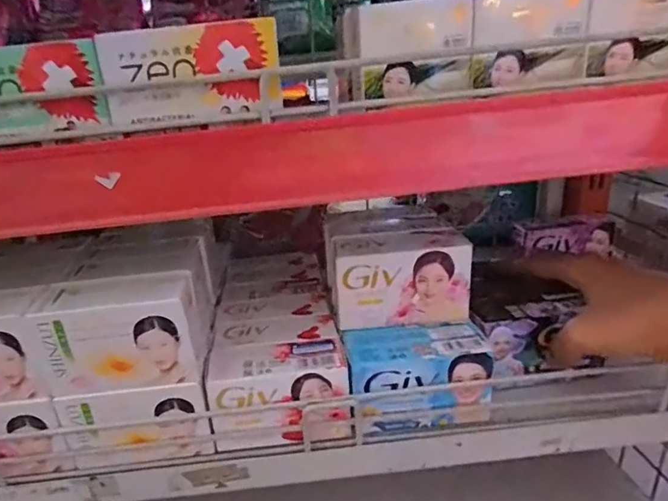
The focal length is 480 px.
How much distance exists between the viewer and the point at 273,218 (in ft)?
1.745

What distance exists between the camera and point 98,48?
224 millimetres

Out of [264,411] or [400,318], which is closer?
[264,411]

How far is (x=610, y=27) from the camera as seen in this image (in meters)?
0.278

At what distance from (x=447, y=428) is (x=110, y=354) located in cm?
22.7

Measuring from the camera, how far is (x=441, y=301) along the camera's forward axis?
343mm

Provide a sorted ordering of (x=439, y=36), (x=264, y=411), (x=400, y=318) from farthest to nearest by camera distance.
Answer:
(x=400, y=318) > (x=264, y=411) > (x=439, y=36)

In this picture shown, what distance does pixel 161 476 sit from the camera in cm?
31.1

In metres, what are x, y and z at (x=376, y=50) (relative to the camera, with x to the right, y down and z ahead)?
(0.021, -0.102, 0.251)

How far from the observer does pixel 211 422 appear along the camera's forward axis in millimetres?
306

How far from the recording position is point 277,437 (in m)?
0.318

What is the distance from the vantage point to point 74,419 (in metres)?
0.285

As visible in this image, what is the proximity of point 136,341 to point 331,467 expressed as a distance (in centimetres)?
15.9

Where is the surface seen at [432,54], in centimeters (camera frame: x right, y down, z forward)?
(5.1, -10.5, 26.6)

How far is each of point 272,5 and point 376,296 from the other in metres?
0.561

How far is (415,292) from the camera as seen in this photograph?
1.117ft

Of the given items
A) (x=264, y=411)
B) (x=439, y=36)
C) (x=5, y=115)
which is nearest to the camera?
(x=5, y=115)

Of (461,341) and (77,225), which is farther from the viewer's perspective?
(461,341)

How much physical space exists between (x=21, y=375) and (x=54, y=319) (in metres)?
0.048

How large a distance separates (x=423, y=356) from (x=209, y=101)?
0.203m

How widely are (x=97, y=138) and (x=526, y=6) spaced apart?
237 millimetres

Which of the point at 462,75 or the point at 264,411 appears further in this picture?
the point at 264,411

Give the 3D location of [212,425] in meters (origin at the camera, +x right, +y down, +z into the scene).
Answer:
(-0.080, 0.115, 0.307)
